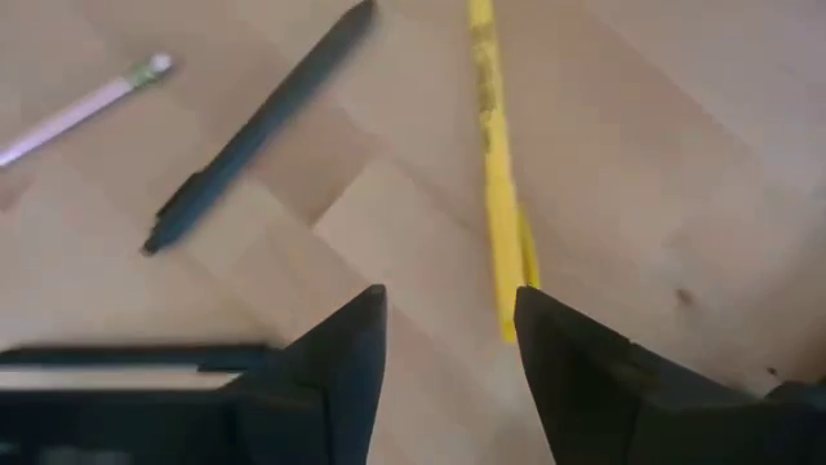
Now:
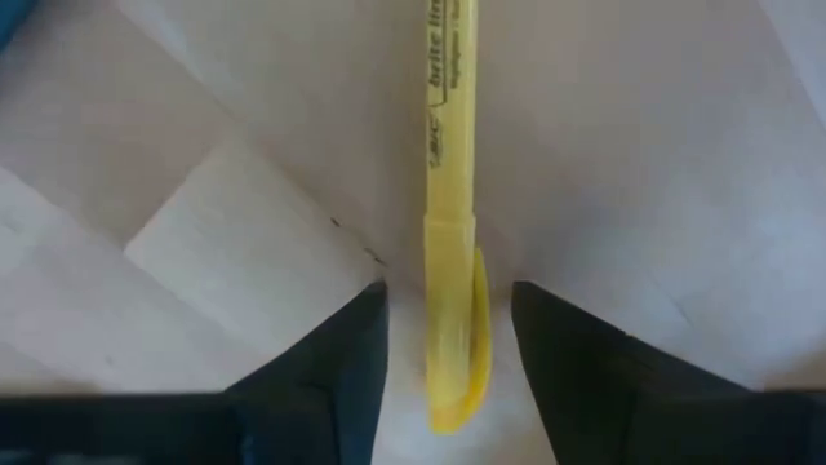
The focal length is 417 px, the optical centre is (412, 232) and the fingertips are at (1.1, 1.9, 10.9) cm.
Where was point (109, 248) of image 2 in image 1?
[304, 228]
